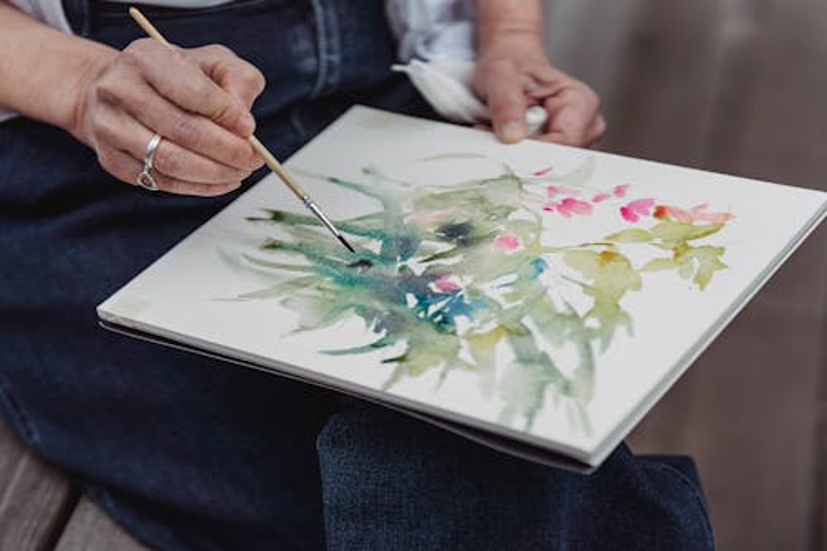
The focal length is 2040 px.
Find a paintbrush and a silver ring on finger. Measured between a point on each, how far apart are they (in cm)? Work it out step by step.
Paintbrush: at (258, 146), depth ≈ 101.0 cm
Silver ring on finger: at (148, 166), depth ≈ 101.5 cm
Difference across the image ≈ 5.6 cm
Depth difference = 101.5 - 101.0 = 0.5 cm
Total distance = sqrt(difference across the image^2 + depth difference^2) = sqrt(5.6^2 + 0.5^2) = 5.6 cm
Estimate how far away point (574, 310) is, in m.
0.98
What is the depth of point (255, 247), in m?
1.06
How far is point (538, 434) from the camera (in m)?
0.91
